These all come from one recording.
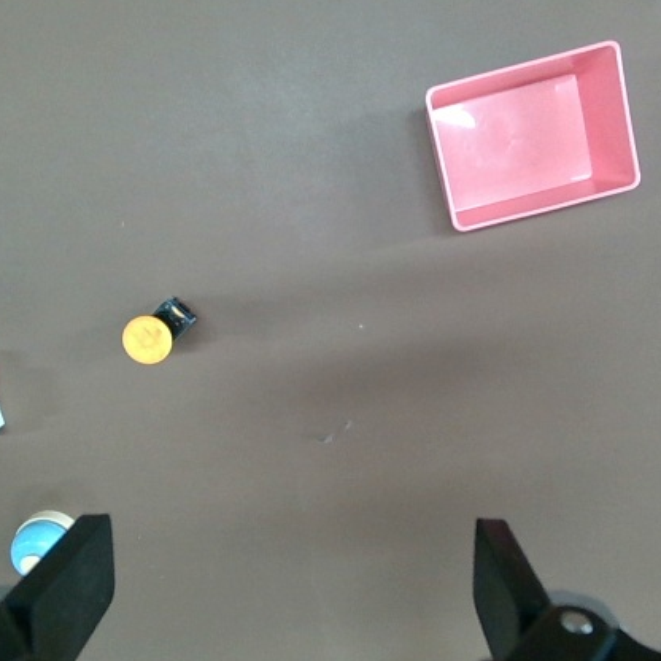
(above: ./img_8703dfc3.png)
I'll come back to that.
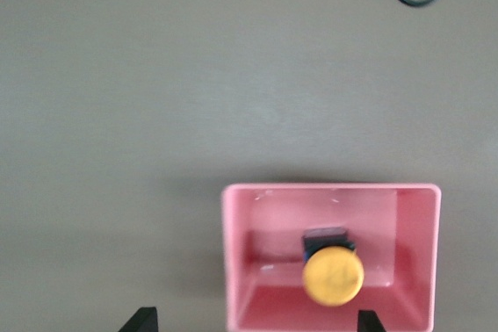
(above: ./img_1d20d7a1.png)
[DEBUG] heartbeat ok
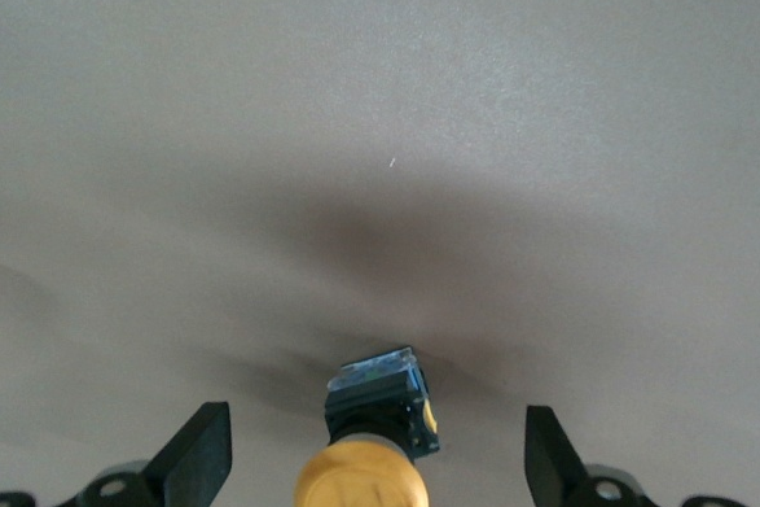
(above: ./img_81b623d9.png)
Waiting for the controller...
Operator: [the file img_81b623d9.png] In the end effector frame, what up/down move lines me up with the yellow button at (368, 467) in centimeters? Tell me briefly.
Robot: 0.1 cm down in the tool frame.
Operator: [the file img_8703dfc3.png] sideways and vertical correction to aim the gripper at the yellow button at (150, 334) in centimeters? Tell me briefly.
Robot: It needs 13.5 cm to the left and 0.4 cm up.
